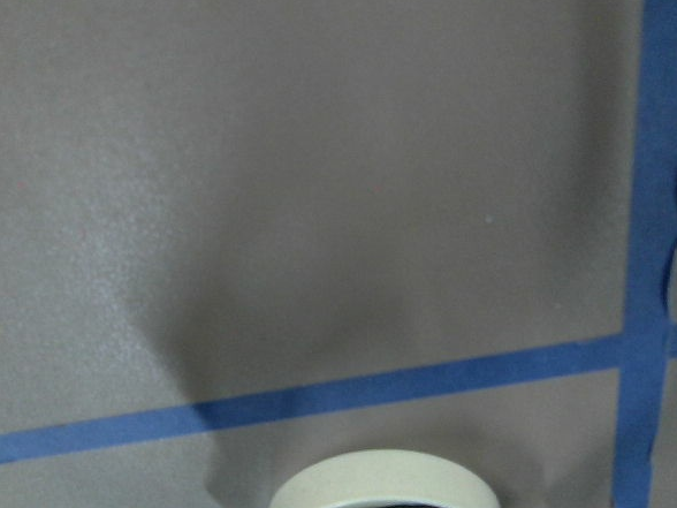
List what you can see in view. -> Grey surface, blue tape strips, pale rounded object
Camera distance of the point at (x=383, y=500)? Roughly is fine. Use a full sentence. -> From where the picture was taken, the point at (x=383, y=500) is about 134 mm away.
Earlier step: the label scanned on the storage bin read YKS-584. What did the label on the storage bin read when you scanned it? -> YKS-584
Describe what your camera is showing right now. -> A dull grey surface is crossed by strips of blue tape, with a pale, curved object that looks like a roll of tape partly visible at the bottom edge.
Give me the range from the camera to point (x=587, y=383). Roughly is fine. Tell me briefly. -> Point (x=587, y=383) sits 140 mm from the camera.
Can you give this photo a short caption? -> Taped lines on a grey surface
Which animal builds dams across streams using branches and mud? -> Beavers build dams across streams with branches and mud.
